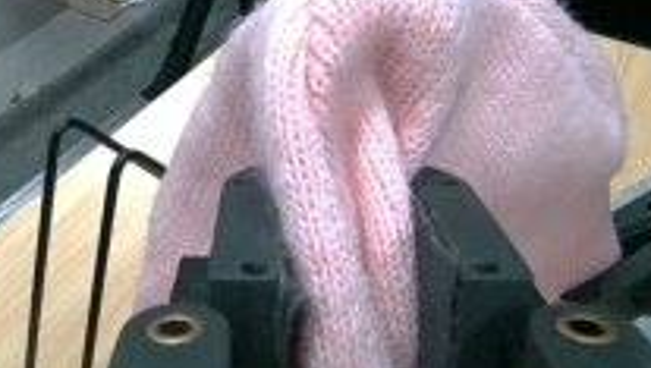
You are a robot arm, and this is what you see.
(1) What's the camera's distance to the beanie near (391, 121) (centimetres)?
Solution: 10 centimetres from the camera.
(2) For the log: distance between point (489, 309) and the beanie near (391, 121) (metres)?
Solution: Estimated: 0.04 metres.
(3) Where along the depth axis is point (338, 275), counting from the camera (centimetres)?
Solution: 9 centimetres, roughly.
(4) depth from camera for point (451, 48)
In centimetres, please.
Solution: About 11 centimetres from the camera.
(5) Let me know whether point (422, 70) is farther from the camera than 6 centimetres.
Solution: Yes
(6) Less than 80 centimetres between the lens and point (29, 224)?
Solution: Yes
